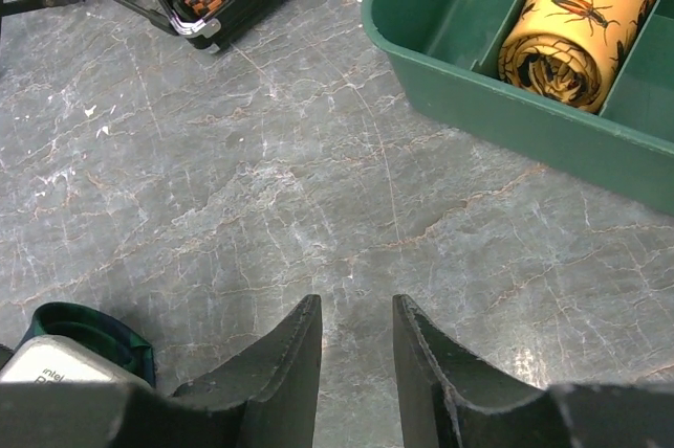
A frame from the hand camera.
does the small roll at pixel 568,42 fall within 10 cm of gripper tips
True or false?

False

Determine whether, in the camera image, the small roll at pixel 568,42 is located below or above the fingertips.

Above

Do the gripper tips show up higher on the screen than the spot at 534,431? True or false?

True

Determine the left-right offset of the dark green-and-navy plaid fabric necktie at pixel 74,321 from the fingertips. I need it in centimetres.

18.2 to the left

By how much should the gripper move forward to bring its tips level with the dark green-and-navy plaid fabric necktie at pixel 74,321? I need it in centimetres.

6.6

